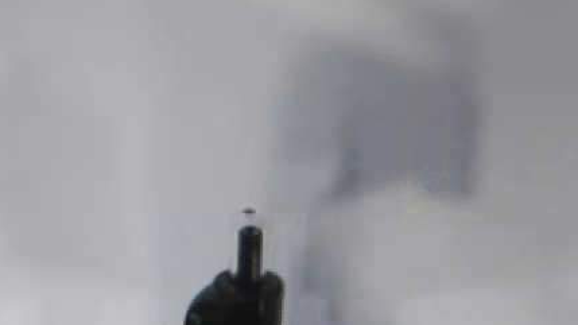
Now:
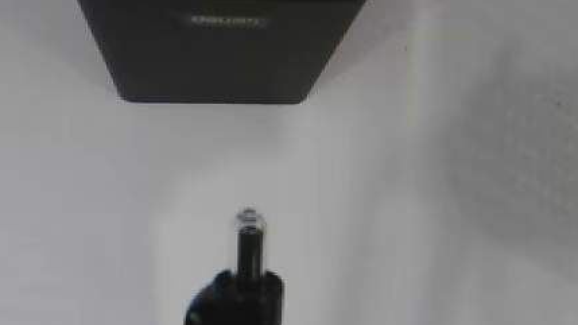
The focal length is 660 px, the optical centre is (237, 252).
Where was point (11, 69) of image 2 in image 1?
out of view
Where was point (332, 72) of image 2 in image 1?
out of view
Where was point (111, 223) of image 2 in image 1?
out of view
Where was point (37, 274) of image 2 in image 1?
[71, 27]
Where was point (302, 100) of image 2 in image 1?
out of view
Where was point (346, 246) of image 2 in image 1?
out of view
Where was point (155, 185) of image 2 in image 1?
out of view
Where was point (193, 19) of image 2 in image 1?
out of view
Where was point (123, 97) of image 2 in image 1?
out of view
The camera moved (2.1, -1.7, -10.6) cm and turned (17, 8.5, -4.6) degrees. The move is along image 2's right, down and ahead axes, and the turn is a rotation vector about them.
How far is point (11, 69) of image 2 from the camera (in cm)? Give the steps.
Same point in image 1: out of view, so can't triangulate
Depth by eye: about 25.4 cm
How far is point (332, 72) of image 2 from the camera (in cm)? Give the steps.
Same point in image 1: out of view, so can't triangulate
Depth by eye: about 26.0 cm
